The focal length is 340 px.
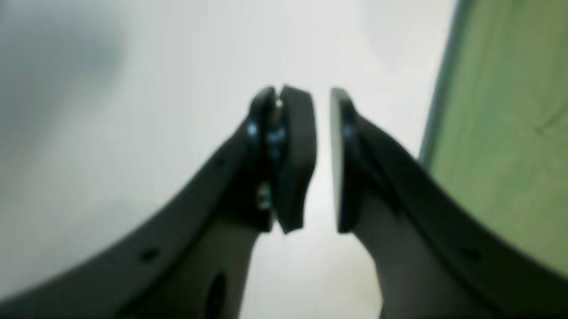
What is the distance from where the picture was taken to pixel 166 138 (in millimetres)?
194

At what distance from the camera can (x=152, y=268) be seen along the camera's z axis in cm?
5.7

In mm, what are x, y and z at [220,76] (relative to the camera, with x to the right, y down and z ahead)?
(-36, -49, 200)

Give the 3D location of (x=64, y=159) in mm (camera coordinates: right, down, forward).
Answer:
(-108, 0, 180)

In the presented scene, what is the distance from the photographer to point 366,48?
0.232 metres

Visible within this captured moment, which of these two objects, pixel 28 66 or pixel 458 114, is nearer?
pixel 28 66

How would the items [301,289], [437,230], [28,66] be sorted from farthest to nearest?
1. [301,289]
2. [28,66]
3. [437,230]

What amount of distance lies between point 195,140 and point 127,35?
65 millimetres

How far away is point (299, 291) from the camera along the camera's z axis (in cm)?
24.1

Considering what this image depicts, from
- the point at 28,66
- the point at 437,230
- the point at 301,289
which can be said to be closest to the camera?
the point at 437,230

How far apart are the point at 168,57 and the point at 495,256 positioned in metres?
0.180

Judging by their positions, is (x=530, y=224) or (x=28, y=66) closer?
(x=28, y=66)

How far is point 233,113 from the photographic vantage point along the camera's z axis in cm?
20.5

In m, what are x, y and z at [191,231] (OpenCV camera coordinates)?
(-0.017, 0.013, 0.065)

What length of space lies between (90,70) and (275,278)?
0.163 metres

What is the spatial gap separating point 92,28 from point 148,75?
3.3 centimetres

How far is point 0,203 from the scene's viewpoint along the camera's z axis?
0.174 metres

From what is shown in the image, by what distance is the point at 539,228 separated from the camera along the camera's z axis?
0.324m

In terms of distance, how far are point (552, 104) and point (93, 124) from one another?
38.1 cm

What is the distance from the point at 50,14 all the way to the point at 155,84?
0.181 ft

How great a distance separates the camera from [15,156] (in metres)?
0.173

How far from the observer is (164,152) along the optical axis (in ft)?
0.640

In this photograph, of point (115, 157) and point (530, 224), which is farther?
point (530, 224)
